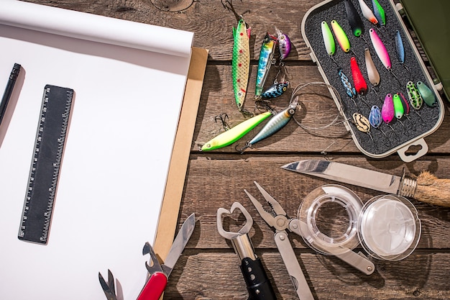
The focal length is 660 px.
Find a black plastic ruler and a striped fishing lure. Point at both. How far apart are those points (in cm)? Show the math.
Black plastic ruler: at (45, 164), depth: about 66.7 cm
Striped fishing lure: at (241, 62), depth: about 68.1 cm
Difference in the image plane: about 22.3 cm
Depth difference = 68.1 - 66.7 = 1.4 cm
Straight-line distance = sqrt(difference in the image plane^2 + depth difference^2) = sqrt(22.3^2 + 1.4^2) = 22.3 cm
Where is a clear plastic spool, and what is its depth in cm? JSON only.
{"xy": [314, 220], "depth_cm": 67.6}
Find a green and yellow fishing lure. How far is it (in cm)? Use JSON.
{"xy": [234, 132], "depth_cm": 67.4}
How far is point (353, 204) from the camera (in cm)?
67.6
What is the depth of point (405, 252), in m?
0.673
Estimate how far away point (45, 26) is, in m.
0.659
